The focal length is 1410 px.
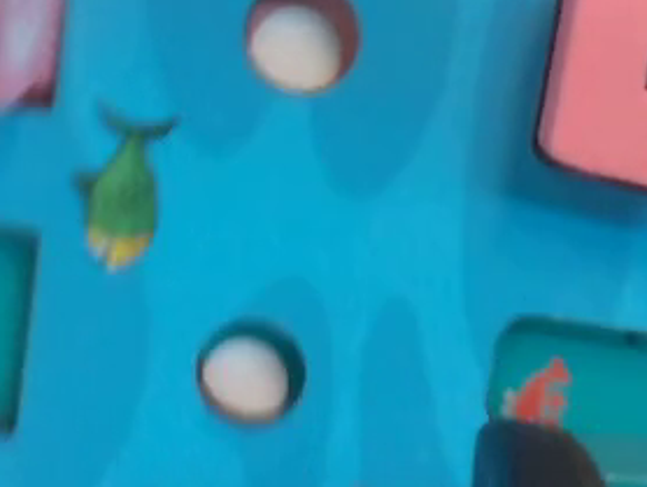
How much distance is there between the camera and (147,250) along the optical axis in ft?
0.512

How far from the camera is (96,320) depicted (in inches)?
6.23

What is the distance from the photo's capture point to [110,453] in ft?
0.529

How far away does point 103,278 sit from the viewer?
0.515 ft

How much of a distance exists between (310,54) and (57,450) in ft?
0.176

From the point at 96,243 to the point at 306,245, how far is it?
0.023m

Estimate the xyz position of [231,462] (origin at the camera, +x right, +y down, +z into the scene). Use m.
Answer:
(-0.010, 0.025, 0.161)

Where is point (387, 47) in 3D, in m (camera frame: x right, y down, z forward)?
(0.007, -0.021, 0.151)

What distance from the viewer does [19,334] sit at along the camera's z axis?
161mm

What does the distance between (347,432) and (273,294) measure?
18 mm

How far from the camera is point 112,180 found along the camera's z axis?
15.5 cm

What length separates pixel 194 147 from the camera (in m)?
0.154

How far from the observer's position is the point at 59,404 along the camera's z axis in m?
0.160

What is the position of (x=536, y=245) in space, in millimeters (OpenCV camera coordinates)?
(23, 0, 154)

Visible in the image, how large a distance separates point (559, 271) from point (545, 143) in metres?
0.016

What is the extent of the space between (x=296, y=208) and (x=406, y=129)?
15 mm

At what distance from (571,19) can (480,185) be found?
0.80 inches

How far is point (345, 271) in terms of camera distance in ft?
0.511
